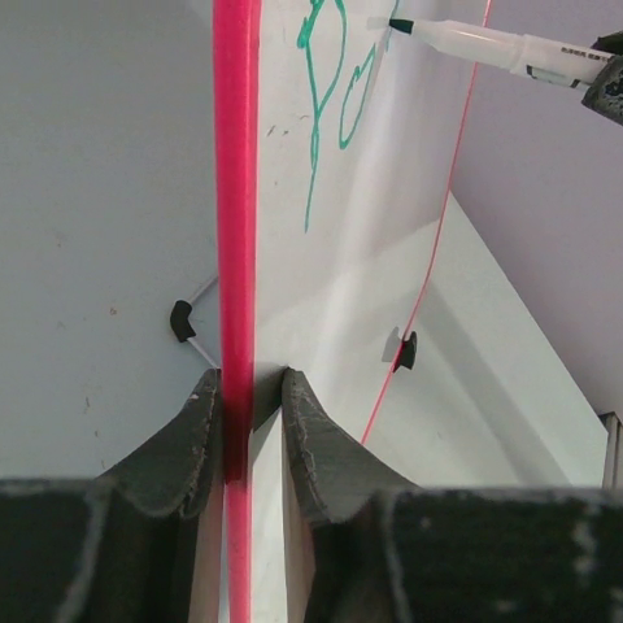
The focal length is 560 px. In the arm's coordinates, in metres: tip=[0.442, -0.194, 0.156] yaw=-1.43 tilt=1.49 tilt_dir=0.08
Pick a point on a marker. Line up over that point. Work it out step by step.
Marker: pixel (560, 64)
Spot straight below the gripper: (49, 505)
Error right in the picture ≈ 0.037 m
Error up in the picture ≈ 0.076 m
Picture right, in the arm's axes = (cos(yaw), sin(yaw)) = (cos(-1.43), sin(-1.43)) = (0.140, -0.990)
Picture up, in the arm's axes = (-sin(yaw), cos(yaw)) = (0.990, 0.140)
Move = error right * picture right + error up * picture up = 0.037 * (0.140, -0.990) + 0.076 * (0.990, 0.140) = (0.080, -0.026) m
Goal = tip + move = (0.442, -0.194) + (0.080, -0.026) = (0.522, -0.220) m
Distance to move = sqrt(0.080^2 + (-0.026)^2) = 0.084 m
Lined up already (within 0.02 m)? 0.084 >= 0.02, so no
